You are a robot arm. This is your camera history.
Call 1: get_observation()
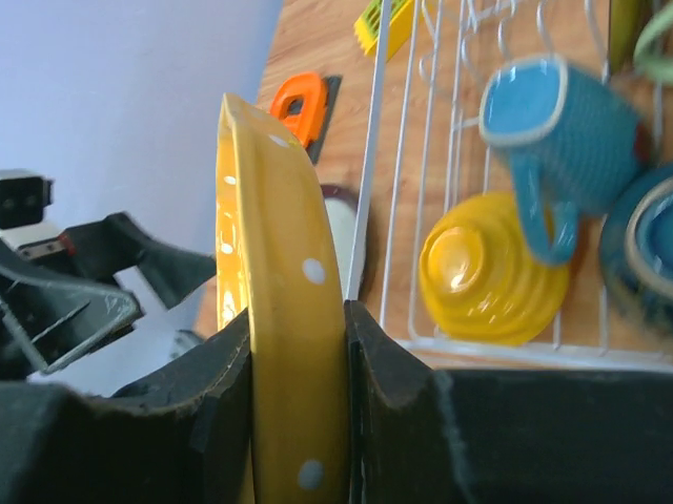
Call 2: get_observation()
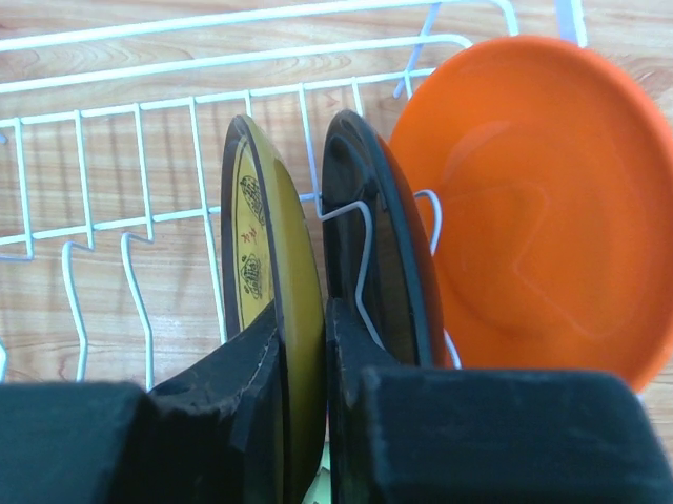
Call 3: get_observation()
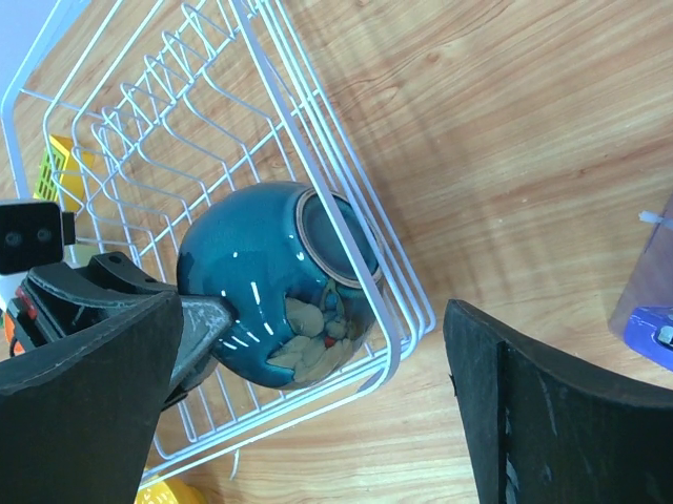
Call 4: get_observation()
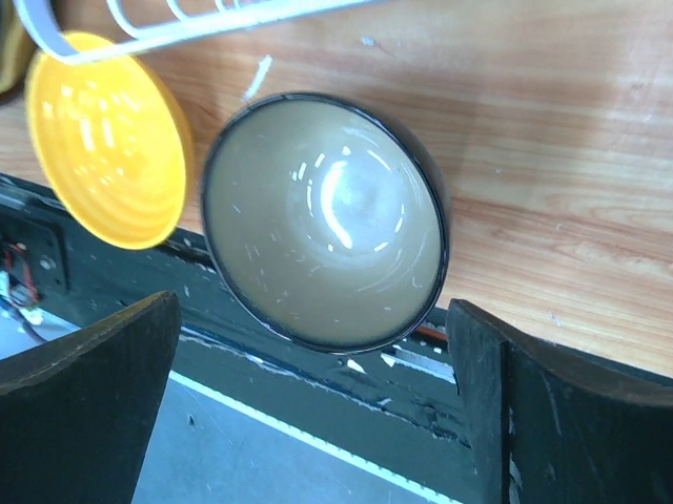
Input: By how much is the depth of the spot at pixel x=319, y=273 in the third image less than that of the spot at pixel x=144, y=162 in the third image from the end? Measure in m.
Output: 0.045 meters
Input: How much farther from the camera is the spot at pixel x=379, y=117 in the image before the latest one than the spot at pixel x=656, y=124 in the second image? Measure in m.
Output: 0.212 meters
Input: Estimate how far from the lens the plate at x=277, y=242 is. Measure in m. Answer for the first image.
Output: About 0.104 meters
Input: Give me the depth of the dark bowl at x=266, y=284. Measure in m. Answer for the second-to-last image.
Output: About 0.211 meters
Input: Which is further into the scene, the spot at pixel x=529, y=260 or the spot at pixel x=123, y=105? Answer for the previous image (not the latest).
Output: The spot at pixel x=123, y=105
